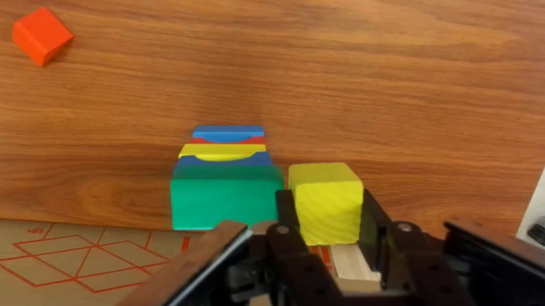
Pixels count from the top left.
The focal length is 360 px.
width of the yellow block at (326, 184)?
About 1.2 inches across.

Where along the depth axis is the cardboard box, counting from the camera?
12.6 inches from the camera.

In this picture, how far from the camera is the yellow block at (326, 184)?
About 6.1 inches from the camera.

